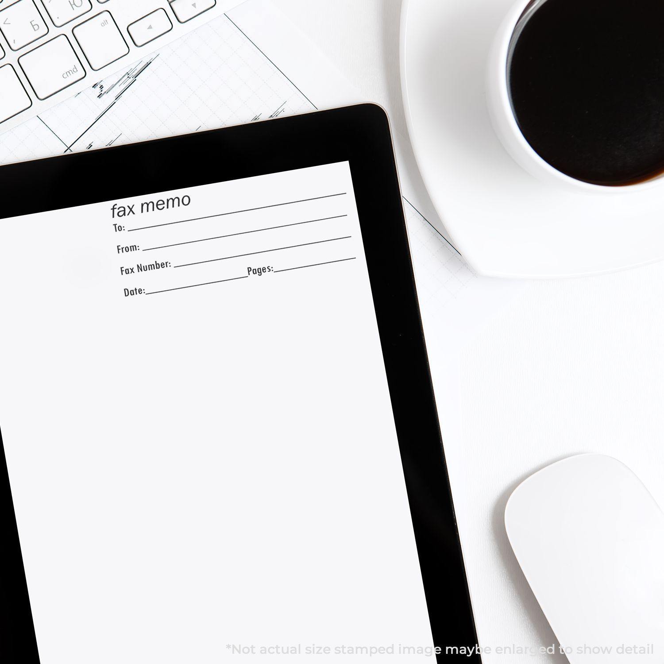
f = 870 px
The Euclidean distance from the keyboard key seen at (52, 67) to the arrow key seen at (150, 27) measures 0.040 m.
The keyboard key seen at (52, 67) is at a depth of 0.326 m.
The distance between the camera and the arrow key seen at (150, 27) comes out to 0.327 m.
In this image, the depth of pixel (256, 564) is roughly 0.315 m.
The Euclidean distance from pixel (328, 503) to pixel (86, 490) measures 0.087 m.
